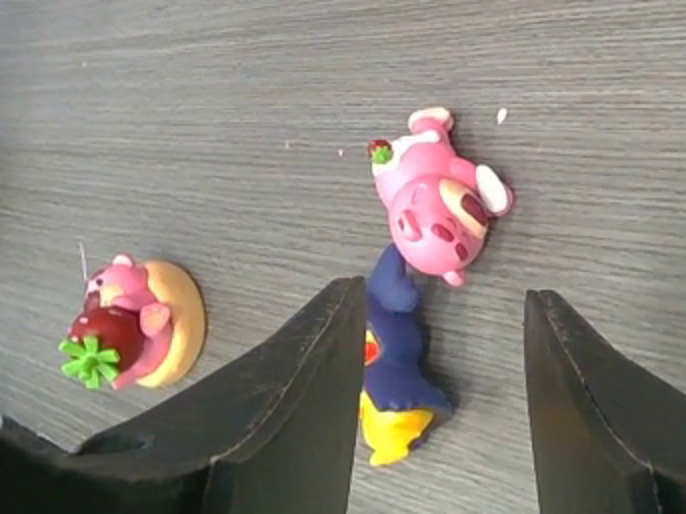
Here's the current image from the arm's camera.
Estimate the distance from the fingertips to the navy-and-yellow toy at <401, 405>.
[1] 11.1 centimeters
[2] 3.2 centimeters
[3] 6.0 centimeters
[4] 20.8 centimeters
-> 1
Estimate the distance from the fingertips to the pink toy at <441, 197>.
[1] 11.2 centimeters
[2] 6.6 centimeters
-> 1
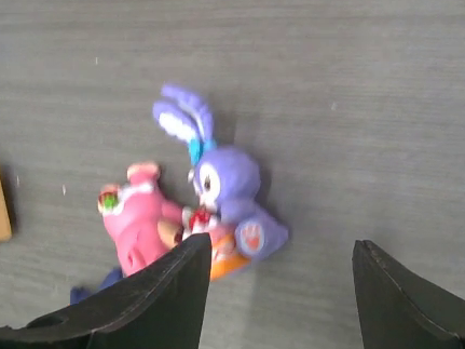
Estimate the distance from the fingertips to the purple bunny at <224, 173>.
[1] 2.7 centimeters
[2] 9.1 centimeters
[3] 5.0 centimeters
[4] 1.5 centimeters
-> 3
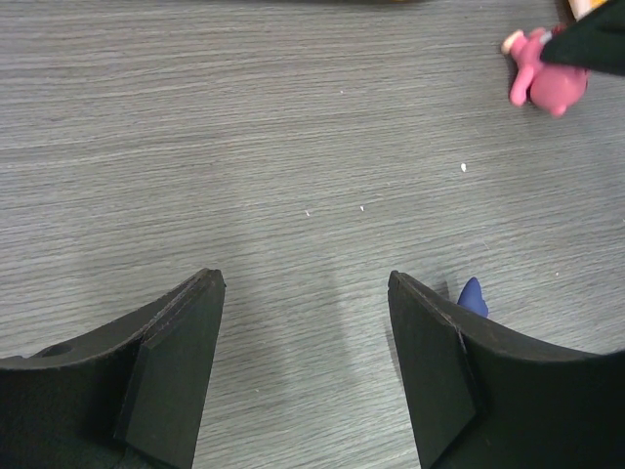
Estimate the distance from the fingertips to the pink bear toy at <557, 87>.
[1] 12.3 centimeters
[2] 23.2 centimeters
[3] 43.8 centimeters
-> 2
